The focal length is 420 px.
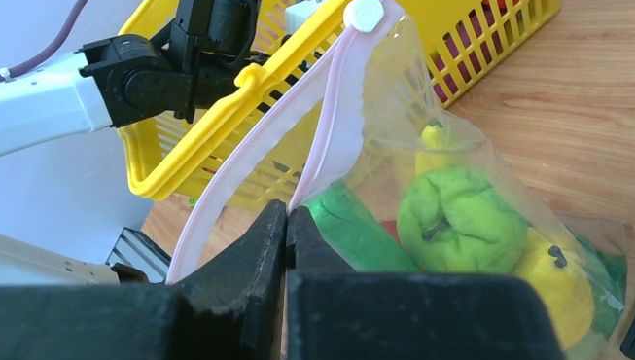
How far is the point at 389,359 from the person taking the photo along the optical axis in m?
0.030

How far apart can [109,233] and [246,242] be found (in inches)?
31.62

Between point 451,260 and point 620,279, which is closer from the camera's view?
point 451,260

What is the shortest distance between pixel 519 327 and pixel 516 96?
464 mm

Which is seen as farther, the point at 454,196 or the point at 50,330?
the point at 454,196

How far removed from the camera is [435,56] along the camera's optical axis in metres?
0.407

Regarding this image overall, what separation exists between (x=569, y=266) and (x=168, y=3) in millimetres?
527

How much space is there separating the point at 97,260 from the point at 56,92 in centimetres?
57.5

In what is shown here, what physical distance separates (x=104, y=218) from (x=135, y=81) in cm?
53.8

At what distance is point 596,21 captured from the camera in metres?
0.420

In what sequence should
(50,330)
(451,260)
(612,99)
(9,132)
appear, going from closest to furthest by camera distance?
(50,330)
(451,260)
(9,132)
(612,99)

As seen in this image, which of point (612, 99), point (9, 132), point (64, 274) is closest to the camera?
point (9, 132)

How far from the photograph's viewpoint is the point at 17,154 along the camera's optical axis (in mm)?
654

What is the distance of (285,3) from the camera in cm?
58.7

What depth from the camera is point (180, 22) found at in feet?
1.195

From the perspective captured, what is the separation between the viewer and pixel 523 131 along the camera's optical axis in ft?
1.392

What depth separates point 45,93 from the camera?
317 millimetres

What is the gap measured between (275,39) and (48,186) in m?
0.465

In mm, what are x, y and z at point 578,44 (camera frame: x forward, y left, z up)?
(422, -265, 138)

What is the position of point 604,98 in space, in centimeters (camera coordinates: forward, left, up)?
(39.1, -26.7, 7.6)

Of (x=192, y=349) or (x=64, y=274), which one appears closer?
(x=192, y=349)

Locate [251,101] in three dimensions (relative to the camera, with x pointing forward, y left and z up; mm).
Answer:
(323, 52, 61)

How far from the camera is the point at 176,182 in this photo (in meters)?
0.352
